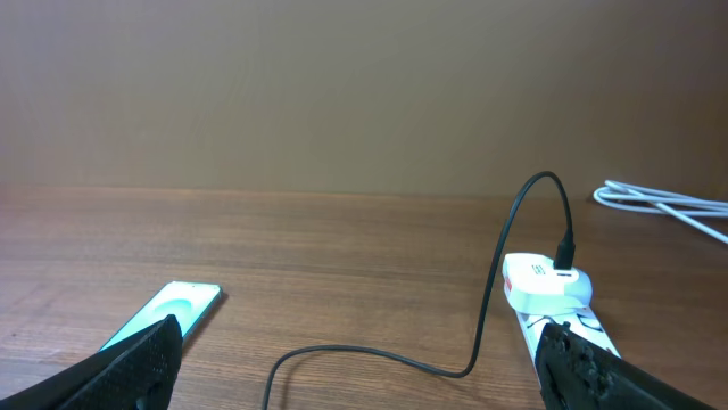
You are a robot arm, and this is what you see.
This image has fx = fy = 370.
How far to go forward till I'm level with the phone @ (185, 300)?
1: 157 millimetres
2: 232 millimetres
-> 2
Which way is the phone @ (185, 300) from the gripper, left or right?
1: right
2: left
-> 2
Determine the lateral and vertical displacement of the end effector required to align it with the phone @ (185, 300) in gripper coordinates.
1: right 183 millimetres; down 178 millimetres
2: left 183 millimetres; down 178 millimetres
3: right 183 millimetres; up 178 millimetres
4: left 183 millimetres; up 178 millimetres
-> 2
